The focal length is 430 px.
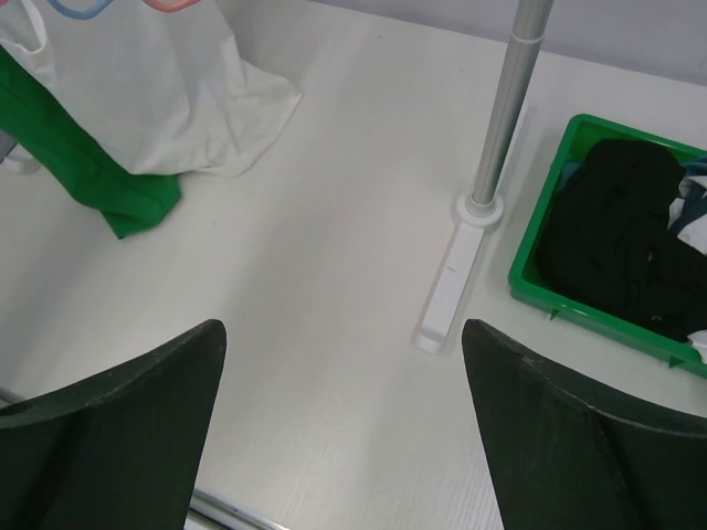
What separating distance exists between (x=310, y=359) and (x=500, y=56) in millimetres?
519

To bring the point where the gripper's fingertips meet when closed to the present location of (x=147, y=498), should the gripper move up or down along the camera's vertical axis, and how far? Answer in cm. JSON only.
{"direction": "down", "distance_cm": 2.9}

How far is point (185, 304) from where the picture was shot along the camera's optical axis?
51.8 cm

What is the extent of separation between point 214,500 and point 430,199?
0.417 metres

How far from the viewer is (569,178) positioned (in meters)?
0.473

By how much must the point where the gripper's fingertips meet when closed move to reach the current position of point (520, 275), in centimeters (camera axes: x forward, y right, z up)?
(29.0, 17.4, 1.3)

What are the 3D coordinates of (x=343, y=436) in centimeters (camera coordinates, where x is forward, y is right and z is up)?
(44.6, -1.1, -17.4)

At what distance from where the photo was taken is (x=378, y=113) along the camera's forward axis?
24.12 inches

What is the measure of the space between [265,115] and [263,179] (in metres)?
0.111

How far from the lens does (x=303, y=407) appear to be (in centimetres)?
46.0

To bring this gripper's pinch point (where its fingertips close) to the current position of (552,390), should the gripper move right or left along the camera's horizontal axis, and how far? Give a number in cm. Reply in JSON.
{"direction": "right", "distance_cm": 4.4}

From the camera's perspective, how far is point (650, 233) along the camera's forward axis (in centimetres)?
42.3

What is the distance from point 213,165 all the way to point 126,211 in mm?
128

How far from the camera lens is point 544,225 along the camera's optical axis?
47.8 cm

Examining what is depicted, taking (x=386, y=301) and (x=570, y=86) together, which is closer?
(x=386, y=301)

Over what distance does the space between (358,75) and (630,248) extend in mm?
437

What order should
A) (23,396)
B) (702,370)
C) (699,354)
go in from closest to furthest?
(699,354) → (702,370) → (23,396)

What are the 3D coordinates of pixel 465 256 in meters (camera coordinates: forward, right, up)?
(0.498, 0.129, 0.014)

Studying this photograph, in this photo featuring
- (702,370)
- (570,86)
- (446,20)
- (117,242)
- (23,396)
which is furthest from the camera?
(446,20)

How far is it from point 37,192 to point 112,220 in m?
0.141

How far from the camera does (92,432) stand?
0.235ft

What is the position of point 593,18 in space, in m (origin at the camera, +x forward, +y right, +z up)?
(0.582, 0.327, 0.341)

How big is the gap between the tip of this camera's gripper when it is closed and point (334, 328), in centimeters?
34.8

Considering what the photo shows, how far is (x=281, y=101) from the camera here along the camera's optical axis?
2.075 ft

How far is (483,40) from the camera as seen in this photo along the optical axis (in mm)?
654

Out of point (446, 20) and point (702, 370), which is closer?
point (702, 370)

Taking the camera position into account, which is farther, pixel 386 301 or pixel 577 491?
pixel 386 301
